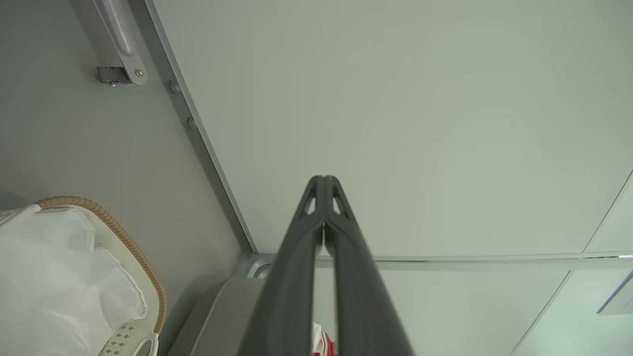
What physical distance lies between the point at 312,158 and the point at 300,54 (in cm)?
26.8

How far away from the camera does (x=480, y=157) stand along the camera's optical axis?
593 mm

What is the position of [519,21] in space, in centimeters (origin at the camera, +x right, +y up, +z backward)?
(37.6, 27.6, -43.0)

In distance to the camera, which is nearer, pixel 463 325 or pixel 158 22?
pixel 158 22

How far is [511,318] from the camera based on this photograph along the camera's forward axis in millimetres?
963

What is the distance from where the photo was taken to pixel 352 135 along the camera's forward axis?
622 mm

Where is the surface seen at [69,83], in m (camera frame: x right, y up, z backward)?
(-0.457, 0.157, -0.416)

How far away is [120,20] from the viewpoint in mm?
422

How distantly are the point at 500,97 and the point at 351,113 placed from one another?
0.32 metres

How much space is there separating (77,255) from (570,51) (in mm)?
936

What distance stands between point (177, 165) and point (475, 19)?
2.556 feet

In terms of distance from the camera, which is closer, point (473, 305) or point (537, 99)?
point (537, 99)

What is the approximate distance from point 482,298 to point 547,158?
64.3 cm

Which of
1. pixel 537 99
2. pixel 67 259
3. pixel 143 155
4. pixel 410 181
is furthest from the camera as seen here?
pixel 410 181

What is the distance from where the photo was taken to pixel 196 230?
0.73m

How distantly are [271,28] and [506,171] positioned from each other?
66.1 centimetres

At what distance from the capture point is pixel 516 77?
48.3cm

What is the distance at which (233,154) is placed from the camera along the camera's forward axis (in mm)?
705

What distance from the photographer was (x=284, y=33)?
513 millimetres

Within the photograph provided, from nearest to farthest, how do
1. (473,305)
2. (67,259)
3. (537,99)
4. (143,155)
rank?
1. (67,259)
2. (537,99)
3. (143,155)
4. (473,305)

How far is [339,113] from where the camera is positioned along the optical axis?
0.59 m

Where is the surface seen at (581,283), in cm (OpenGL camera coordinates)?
(89.2, -39.0, -76.0)
